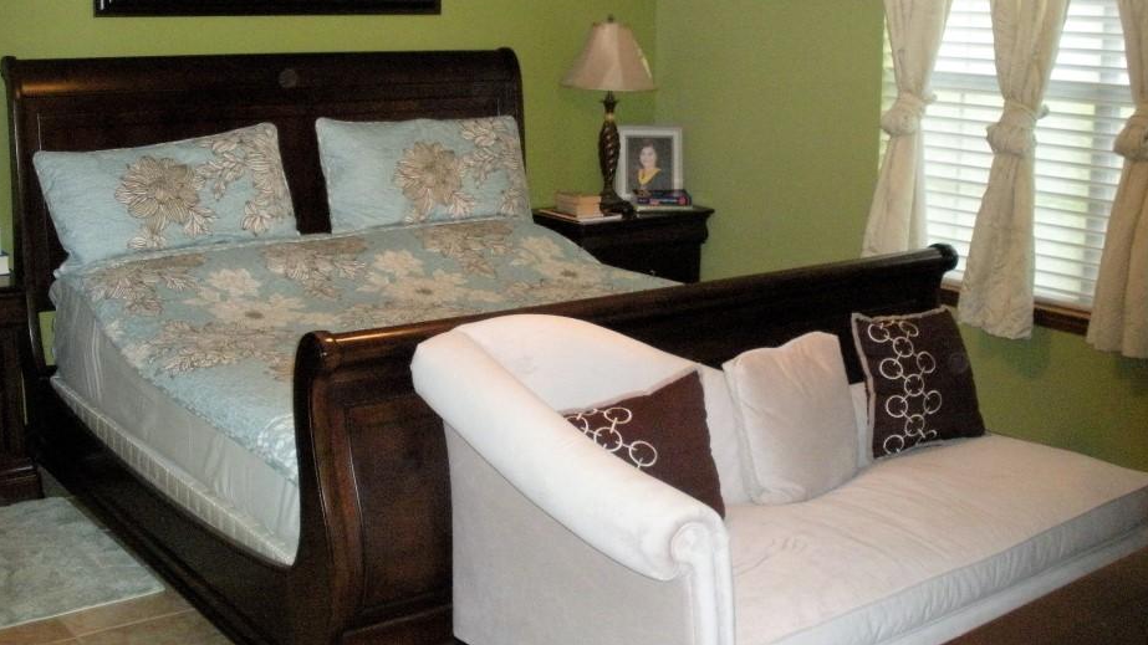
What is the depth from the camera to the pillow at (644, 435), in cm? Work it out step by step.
Edges: (674, 379), (722, 517)
True size across the view ≈ 30.6 cm
Size in pixels = √((722 − 674)² + (517 − 379)²) = 146 px
Focal length ≈ 1320 px
Depth = focal length × true size / size in pixels = 1320 × 30.6 / 146 = 276.7 cm
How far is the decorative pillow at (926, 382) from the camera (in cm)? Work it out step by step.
Edges: (907, 314), (928, 445)
True size across the view ≈ 34.7 cm
Size in pixels = √((928 − 907)² + (445 − 314)²) = 133 px
Depth = focal length × true size / size in pixels = 1320 × 34.7 / 133 = 344.4 cm
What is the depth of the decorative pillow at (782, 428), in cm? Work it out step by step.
Edges: (780, 345), (811, 498)
True size across the view ≈ 36.8 cm
Size in pixels = √((811 − 780)² + (498 − 345)²) = 156 px
Depth = focal length × true size / size in pixels = 1320 × 36.8 / 156 = 311.4 cm
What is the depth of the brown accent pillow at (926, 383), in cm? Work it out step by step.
Edges: (909, 313), (929, 444)
True size across the view ≈ 34.6 cm
Size in pixels = √((929 − 909)² + (444 − 313)²) = 133 px
Depth = focal length × true size / size in pixels = 1320 × 34.6 / 133 = 343.4 cm
